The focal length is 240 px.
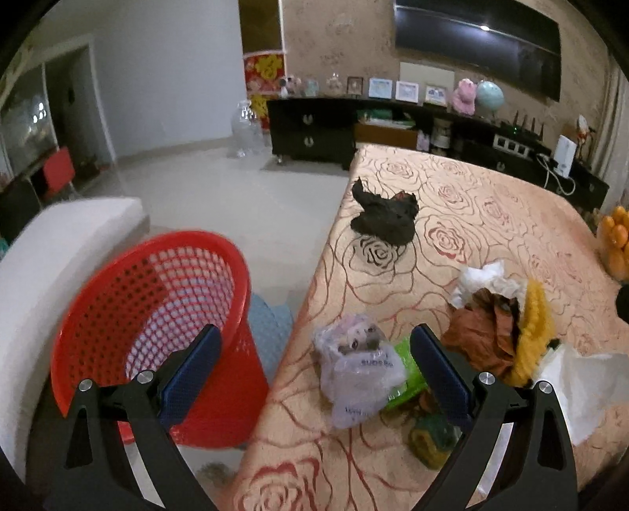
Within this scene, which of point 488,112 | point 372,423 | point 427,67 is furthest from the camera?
point 427,67

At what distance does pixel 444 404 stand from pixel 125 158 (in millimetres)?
3727

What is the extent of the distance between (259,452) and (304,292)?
0.622 metres

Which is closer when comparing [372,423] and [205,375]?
[205,375]

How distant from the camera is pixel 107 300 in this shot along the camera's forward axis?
0.626 ft

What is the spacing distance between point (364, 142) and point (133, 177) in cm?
212.5

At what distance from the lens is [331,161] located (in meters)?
1.451

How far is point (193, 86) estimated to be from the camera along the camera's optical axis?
160.0 cm

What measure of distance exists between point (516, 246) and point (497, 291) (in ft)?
0.585

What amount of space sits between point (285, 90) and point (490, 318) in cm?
152.9

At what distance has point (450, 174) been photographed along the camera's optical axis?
452mm

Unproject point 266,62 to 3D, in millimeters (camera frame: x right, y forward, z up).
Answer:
(-350, 1348, 1423)

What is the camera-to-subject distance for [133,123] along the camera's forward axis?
6.459ft

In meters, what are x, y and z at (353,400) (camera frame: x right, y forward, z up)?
(0.025, 0.132, -0.090)

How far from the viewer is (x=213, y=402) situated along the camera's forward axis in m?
0.135

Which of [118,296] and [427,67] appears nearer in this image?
[118,296]

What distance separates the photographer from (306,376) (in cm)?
17.7

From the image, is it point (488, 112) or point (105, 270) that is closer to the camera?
point (105, 270)

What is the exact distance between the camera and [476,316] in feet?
0.515

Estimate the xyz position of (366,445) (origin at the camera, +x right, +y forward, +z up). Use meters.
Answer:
(0.037, 0.133, -0.135)

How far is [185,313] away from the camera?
26.6 cm

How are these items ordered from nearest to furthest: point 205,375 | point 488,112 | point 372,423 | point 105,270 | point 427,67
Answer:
point 205,375, point 372,423, point 105,270, point 488,112, point 427,67

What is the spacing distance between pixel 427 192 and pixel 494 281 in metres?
0.234
